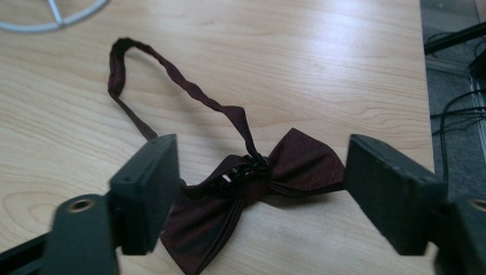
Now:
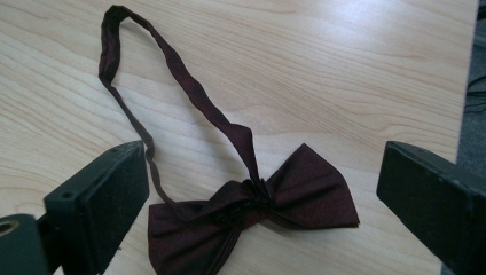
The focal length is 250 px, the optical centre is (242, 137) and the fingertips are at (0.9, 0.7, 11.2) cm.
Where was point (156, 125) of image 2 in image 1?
[160, 127]
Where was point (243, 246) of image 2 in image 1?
[248, 223]
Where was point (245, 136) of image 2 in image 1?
[239, 113]
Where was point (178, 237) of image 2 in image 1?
[186, 213]
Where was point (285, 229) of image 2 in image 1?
[286, 202]
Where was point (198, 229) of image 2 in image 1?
[205, 204]
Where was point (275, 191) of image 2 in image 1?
[273, 166]
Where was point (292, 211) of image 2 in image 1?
[290, 181]
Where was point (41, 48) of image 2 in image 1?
[57, 78]
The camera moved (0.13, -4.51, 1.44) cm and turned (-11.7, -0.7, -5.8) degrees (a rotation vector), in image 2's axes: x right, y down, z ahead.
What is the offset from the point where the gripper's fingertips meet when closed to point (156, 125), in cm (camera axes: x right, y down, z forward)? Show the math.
Match in image 1: (160, 127)
Lens distortion: small
With the camera's turn undone = (160, 127) rotated by (11.7, 0.7, 5.8) degrees = (165, 66)
Parallax in y = 66 − 125 = -59 px
Pixels from centre = 66 − 137 = -71 px
Depth = (focal length × move down − pixels from centre × move ahead) ÷ parallax = (250 × (-4.51) − (-71) × 1.44) ÷ (-59) = (-1127.5 − (-102.24)) ÷ (-59) = -1025.26 ÷ (-59) = 17.4 cm
Right of the camera = (x − centre x) × depth ÷ focal length = (156 − 242) × 17.4 ÷ 250 = -6.0 cm
Down from the camera = (y − centre y) × depth ÷ focal length = (125 − 137) × 17.4 ÷ 250 = -0.8 cm
From the fingertips = (right, down, depth) − fingertips = (-6.0, -0.8, 17.4) − (0.9, 0.7, 11.2) = (-6.9, -1.5, 6.2) cm
Between the fingers? no
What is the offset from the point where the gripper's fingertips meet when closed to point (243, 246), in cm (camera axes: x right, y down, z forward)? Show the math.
Match in image 1: (248, 223)
Lens distortion: small
With the camera's turn undone = (248, 223) rotated by (11.7, 0.7, 5.8) degrees = (245, 169)
Parallax in y = 169 − 246 = -77 px
Pixels from centre = 169 − 137 = 32 px
Depth = (focal length × move down − pixels from centre × move ahead) ÷ parallax = (250 × (-4.51) − 32 × 1.44) ÷ (-77) = (-1127.5 − 46.08) ÷ (-77) = -1173.58 ÷ (-77) = 15.2 cm
Right of the camera = (x − centre x) × depth ÷ focal length = (243 − 242) × 15.2 ÷ 250 = 0.1 cm
Down from the camera = (y − centre y) × depth ÷ focal length = (246 − 137) × 15.2 ÷ 250 = 6.6 cm
From the fingertips = (right, down, depth) − fingertips = (0.1, 6.6, 15.2) − (0.9, 0.7, 11.2) = (-0.8, 5.9, 4.0) cm
Between the fingers? no
